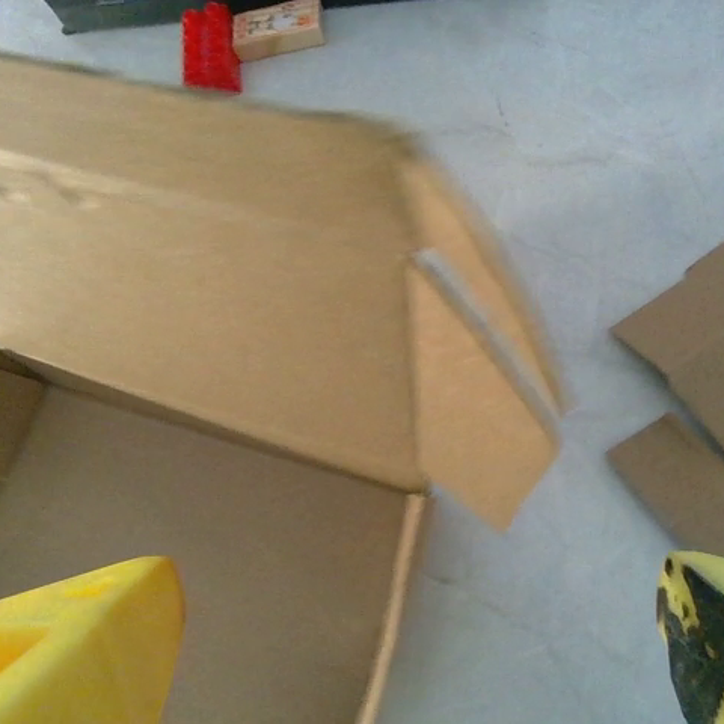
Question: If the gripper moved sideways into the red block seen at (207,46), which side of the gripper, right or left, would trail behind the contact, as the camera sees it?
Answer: right

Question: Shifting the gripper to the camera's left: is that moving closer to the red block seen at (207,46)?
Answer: yes

